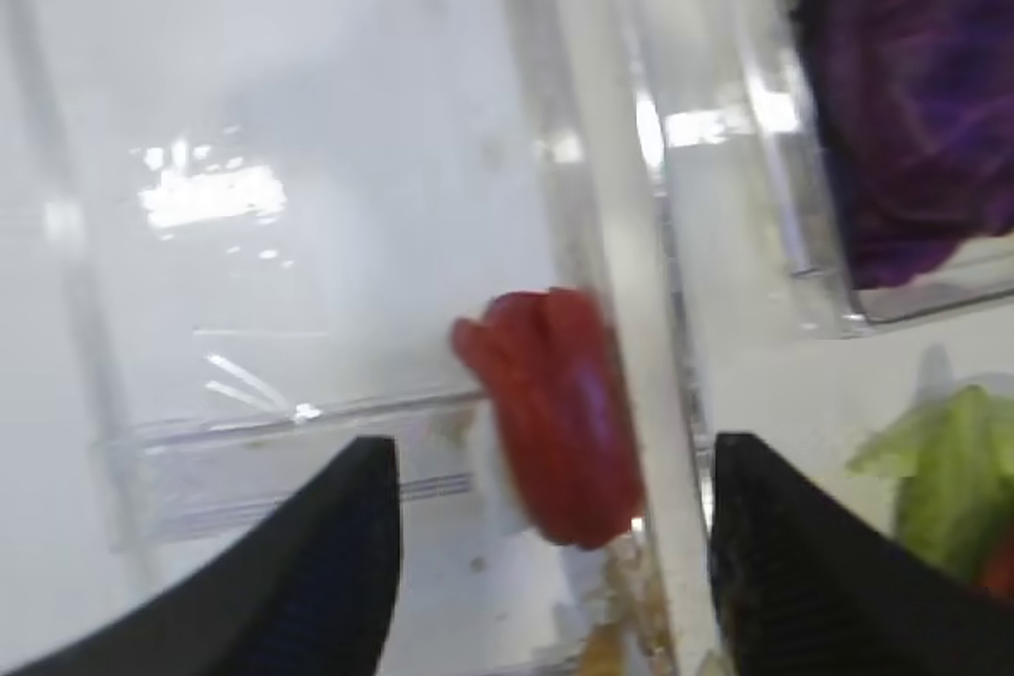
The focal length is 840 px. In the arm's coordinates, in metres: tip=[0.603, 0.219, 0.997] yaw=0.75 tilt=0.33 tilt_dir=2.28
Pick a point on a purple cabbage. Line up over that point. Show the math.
Purple cabbage: at (951, 40)
Going straight down, the gripper lands at: (545, 384)
Gap right in the image ≈ 0.122 m
Gap up in the image ≈ 0.099 m
Image right, in the arm's axes = (cos(yaw), sin(yaw)) = (cos(0.75), sin(0.75)) = (0.732, 0.682)
Image up, in the arm's axes = (-sin(yaw), cos(yaw)) = (-0.682, 0.732)
Move = gap right · image right + gap up · image up = 0.122 · (0.732, 0.682) + 0.099 · (-0.682, 0.732) = (0.022, 0.156) m
New position = tip + move = (0.603, 0.219) + (0.022, 0.156) = (0.625, 0.375) m
Distance to move = √(0.022² + 0.156²) = 0.158 m
Lined up to begin with (within 0.02 m)? 0.158 ≥ 0.02, so no
